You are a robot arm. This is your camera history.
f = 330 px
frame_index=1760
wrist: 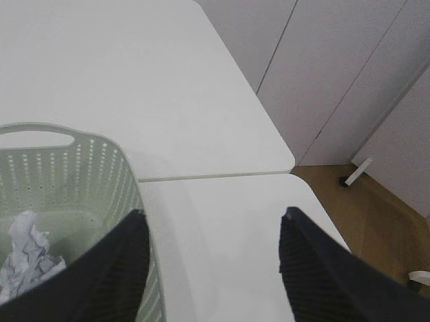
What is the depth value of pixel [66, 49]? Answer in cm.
Somewhere near 54.6 cm.
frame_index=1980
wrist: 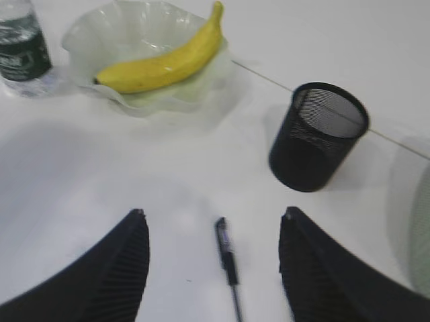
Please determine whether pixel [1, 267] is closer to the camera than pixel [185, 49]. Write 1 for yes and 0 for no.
1
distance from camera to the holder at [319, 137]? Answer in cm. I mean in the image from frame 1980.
The camera is 32.7 cm from the holder at [319, 137].
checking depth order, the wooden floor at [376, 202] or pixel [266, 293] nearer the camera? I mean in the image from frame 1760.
Pixel [266, 293] is the nearer one.
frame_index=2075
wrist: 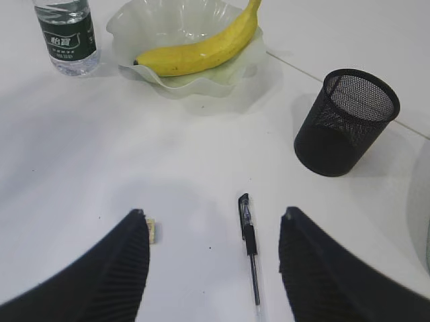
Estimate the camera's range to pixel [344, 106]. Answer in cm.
Somewhere near 41.4 cm.
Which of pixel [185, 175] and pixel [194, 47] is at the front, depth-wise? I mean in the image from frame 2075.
Pixel [185, 175], I think.
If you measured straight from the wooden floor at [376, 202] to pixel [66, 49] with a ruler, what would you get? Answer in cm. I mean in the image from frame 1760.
approx 142.6 cm
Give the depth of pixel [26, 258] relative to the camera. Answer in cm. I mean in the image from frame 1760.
About 22.6 cm.
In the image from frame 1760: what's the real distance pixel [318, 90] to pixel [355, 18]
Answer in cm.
I'd say 27.6 cm.
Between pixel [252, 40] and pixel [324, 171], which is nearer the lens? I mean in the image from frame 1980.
Pixel [324, 171].
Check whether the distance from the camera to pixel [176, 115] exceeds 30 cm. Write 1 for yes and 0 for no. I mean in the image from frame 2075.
1
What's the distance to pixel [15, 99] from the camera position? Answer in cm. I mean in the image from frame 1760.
Roughly 43.4 cm.
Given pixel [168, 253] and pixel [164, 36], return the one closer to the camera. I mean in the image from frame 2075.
Pixel [168, 253].
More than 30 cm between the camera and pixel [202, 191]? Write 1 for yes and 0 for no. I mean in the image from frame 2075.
1
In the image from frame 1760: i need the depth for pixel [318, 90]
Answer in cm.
I'd estimate 122.5 cm.
